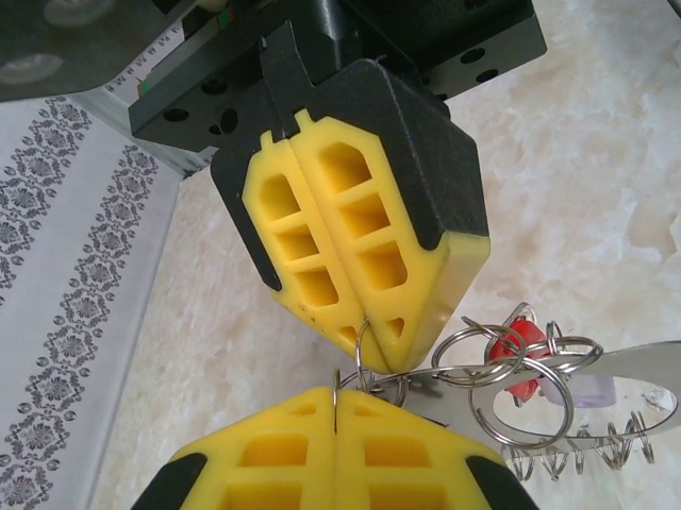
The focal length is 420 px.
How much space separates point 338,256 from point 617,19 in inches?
16.75

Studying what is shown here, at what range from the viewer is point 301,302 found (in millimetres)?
106

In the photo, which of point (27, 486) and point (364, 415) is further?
point (27, 486)

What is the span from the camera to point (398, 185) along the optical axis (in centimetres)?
8.3

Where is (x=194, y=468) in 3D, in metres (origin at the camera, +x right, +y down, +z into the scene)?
(-0.020, 0.031, 0.060)

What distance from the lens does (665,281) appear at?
26.0 centimetres

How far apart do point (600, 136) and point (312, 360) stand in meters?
0.31

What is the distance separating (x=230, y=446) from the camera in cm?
6.6

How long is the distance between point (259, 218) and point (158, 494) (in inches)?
2.49

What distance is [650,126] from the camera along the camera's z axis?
1.011 feet

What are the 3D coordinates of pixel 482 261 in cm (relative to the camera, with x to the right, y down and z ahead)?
(3.8, 0.1, 10.6)

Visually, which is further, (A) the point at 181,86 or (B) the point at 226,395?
(B) the point at 226,395

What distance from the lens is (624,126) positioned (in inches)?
12.63

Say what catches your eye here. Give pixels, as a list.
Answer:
- thin silvery wire keyring (474,370)

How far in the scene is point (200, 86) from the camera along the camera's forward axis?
10.1 cm

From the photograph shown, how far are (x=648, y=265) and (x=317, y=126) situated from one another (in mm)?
279

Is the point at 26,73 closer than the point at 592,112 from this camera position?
Yes

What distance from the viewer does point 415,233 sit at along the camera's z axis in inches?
3.35
